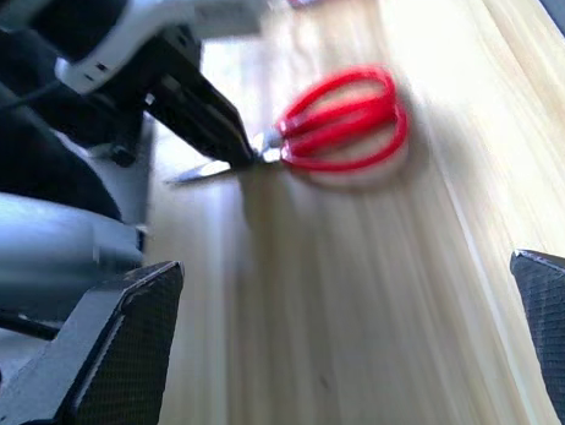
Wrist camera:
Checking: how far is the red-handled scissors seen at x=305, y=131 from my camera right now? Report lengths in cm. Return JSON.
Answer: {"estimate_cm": 32}
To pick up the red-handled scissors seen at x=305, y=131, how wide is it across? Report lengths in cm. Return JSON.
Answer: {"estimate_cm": 10}
